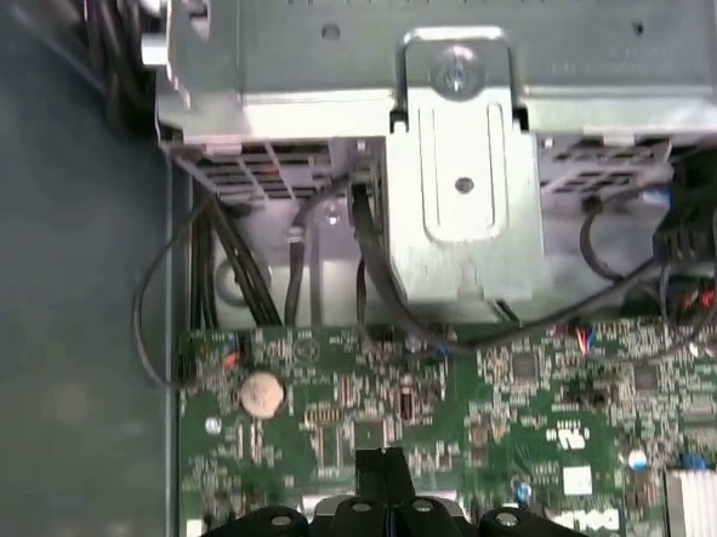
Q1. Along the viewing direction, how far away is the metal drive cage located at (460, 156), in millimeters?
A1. 152 millimeters.

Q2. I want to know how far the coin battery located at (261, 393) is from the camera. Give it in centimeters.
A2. 21.8 centimeters.

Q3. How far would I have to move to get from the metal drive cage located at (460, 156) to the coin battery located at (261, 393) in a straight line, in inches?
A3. 5.4 inches.

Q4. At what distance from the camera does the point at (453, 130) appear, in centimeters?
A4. 15.3 centimeters.

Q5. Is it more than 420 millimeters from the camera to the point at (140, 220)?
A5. No.

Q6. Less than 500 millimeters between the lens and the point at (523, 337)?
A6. Yes.

